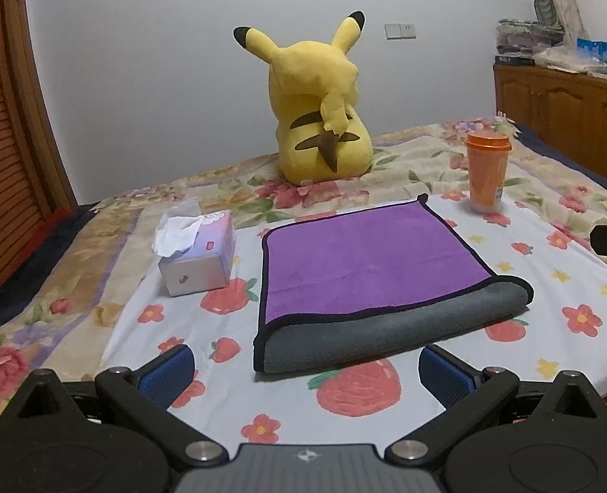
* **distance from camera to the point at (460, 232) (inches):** 19.7
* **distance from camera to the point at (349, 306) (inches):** 15.3
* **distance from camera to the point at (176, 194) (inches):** 36.9
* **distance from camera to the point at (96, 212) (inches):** 34.2
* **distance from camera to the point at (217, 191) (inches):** 36.5
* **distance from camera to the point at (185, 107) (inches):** 63.4
